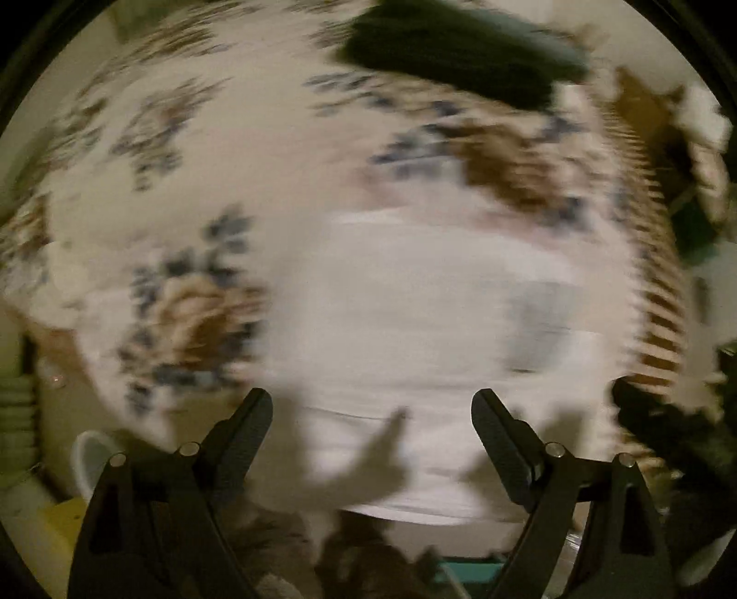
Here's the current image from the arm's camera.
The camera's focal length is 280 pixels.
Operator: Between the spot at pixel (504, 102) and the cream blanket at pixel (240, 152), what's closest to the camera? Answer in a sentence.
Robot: For the spot at pixel (504, 102) versus the cream blanket at pixel (240, 152), closer to the camera is the cream blanket at pixel (240, 152).
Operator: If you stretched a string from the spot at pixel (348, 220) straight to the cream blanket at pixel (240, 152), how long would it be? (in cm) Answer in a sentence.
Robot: As the crow flies, the spot at pixel (348, 220) to the cream blanket at pixel (240, 152) is 15 cm.
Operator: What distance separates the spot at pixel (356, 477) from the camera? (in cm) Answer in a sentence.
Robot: The camera sees the spot at pixel (356, 477) at a depth of 21 cm.
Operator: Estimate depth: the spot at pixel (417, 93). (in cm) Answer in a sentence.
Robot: In camera coordinates, the spot at pixel (417, 93) has a depth of 28 cm.
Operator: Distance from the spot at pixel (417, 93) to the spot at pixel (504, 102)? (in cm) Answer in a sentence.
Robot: distance from the spot at pixel (504, 102) to the spot at pixel (417, 93) is roughly 15 cm
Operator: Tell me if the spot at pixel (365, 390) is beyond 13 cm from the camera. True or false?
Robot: True
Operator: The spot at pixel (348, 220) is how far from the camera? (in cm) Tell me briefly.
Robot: The spot at pixel (348, 220) sits 23 cm from the camera.
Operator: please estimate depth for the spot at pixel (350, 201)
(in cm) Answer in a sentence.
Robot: The distance between the lens and the spot at pixel (350, 201) is 24 cm.
